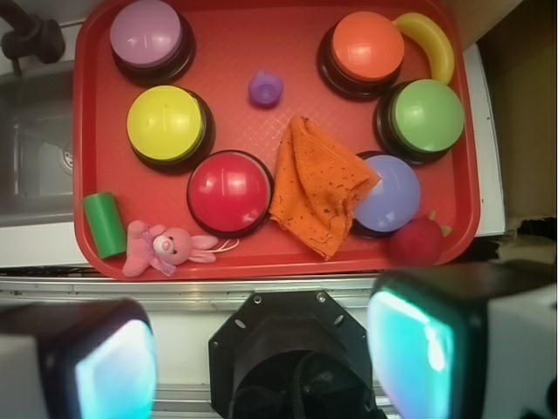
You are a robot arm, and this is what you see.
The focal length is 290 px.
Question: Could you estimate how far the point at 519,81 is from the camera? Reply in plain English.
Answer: That's 28.0 cm.

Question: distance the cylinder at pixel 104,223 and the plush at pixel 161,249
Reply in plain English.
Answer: My estimate is 6.2 cm.

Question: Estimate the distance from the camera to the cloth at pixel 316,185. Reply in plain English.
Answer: Roughly 25.9 cm from the viewpoint.

